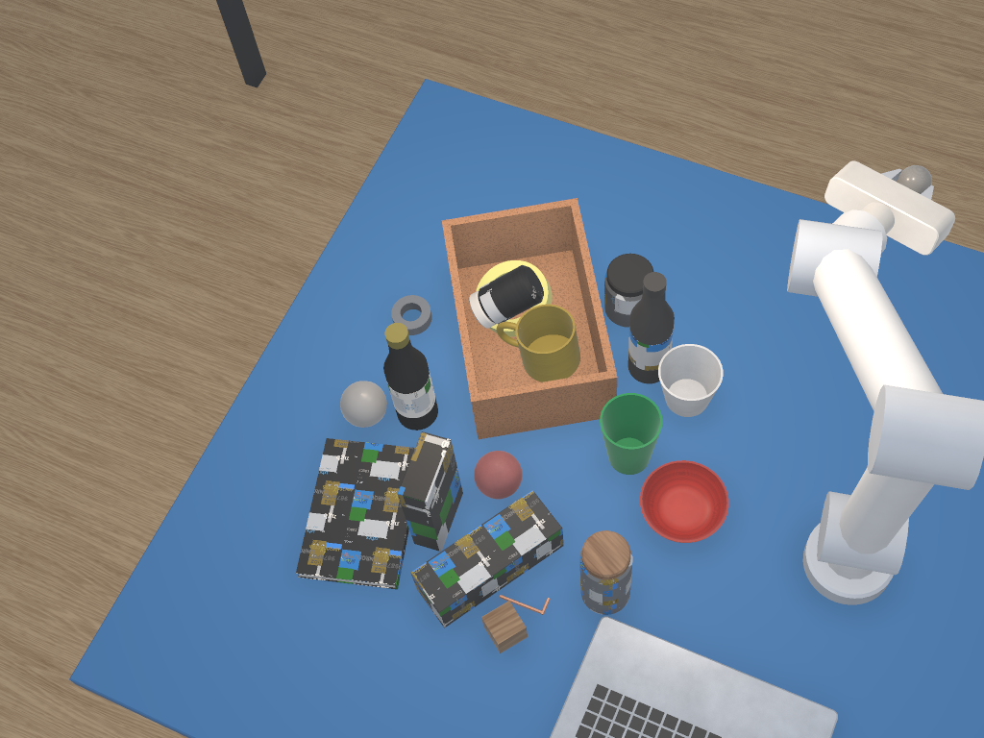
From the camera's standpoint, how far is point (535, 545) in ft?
5.698

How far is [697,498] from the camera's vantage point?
1820 millimetres

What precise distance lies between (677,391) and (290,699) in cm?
68.4

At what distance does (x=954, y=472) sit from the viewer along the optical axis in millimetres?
1271

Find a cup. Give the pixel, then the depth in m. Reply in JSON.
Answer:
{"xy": [630, 430], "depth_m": 1.852}

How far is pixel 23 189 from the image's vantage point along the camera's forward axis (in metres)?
2.977

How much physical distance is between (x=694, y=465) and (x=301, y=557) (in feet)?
1.810

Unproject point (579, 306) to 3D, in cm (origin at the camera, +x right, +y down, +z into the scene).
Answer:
(13.1, -9.4, 197.8)

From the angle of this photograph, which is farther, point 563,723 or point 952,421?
point 563,723

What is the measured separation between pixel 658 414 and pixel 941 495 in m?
0.406

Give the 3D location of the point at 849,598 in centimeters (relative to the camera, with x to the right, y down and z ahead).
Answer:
(46.3, 29.6, 171.2)

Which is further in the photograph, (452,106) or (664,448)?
(452,106)

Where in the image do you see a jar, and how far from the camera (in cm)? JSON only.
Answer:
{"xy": [605, 572], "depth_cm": 162.5}

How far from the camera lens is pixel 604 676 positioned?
170.5cm

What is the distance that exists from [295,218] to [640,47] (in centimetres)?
88.7

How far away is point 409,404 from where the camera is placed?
5.998ft

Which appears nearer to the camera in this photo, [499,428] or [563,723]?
[563,723]

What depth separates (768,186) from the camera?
6.754 ft

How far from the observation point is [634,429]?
1.848 metres
